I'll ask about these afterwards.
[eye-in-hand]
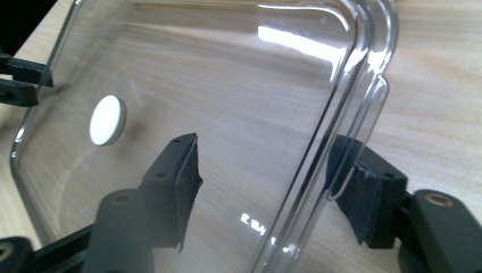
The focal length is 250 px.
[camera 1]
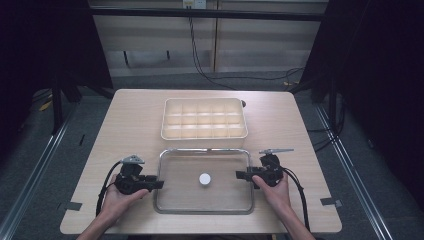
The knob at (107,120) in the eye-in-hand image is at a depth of 17.2 cm.
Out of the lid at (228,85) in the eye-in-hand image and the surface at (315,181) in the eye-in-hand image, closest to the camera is the surface at (315,181) in the eye-in-hand image.
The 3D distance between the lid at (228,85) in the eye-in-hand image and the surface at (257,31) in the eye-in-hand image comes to 4.5 cm.
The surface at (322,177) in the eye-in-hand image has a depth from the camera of 11.3 cm.
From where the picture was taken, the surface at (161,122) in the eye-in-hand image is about 17.9 cm away.
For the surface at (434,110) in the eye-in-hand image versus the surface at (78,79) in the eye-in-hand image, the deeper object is the surface at (78,79) in the eye-in-hand image.
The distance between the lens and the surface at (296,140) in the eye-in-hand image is 12.6 cm.
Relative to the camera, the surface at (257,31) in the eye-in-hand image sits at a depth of 17.0 cm.
